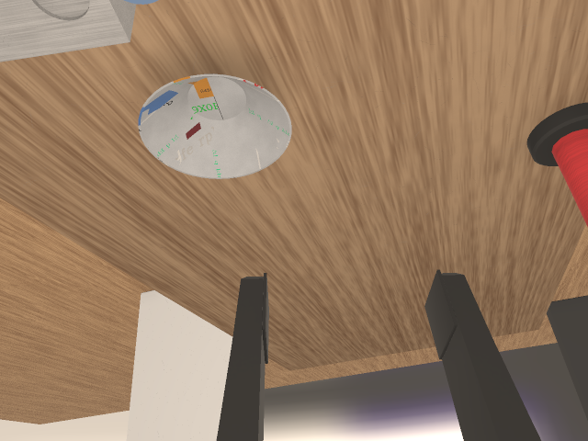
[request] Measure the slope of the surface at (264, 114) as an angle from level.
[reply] 48°.
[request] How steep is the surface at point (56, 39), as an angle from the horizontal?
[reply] 0°.
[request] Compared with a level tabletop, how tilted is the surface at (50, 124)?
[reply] 0°.
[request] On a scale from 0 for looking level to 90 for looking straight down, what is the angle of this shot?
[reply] 31°.
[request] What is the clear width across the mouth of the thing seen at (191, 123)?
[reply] 13.4 cm.
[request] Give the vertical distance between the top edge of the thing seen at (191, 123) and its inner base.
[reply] 4.4 cm.
